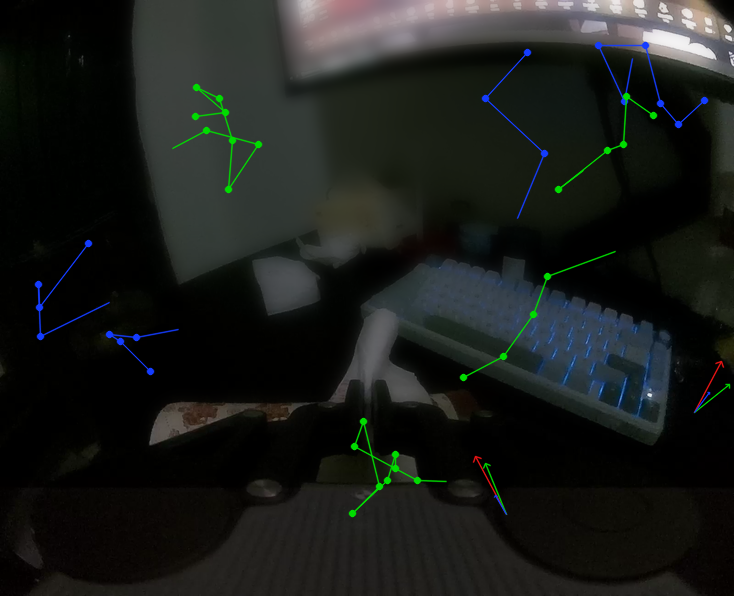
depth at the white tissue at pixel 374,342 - 13cm
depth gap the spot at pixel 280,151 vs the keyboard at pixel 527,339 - 55cm
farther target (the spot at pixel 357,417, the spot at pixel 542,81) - the spot at pixel 542,81
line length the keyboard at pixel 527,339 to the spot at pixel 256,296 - 35cm
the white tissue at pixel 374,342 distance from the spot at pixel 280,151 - 85cm
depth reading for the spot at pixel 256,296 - 46cm
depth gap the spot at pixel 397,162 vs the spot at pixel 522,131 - 19cm
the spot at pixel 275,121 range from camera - 79cm
